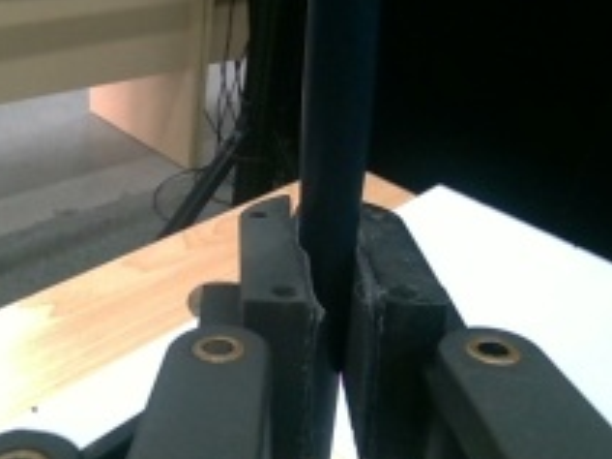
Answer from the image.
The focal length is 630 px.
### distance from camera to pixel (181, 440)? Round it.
around 0.06 meters

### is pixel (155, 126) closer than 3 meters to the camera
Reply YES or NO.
YES

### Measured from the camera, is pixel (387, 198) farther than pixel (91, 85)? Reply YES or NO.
NO

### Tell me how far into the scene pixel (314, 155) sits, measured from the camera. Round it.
around 0.09 meters

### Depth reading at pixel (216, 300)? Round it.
around 0.09 meters

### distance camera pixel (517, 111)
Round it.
around 1.06 meters

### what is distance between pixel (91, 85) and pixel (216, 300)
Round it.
around 1.64 meters

